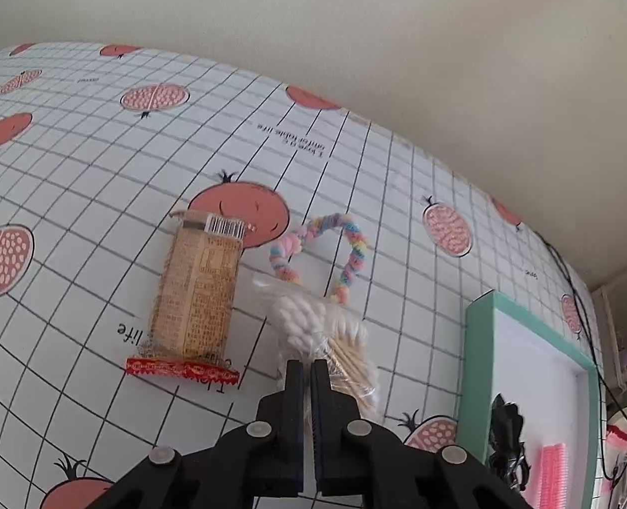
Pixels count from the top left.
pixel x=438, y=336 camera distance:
0.211 m
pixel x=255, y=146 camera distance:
0.255 m
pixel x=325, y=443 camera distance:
0.071 m
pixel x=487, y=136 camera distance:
0.364 m
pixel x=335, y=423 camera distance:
0.079 m
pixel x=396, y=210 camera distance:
0.271 m
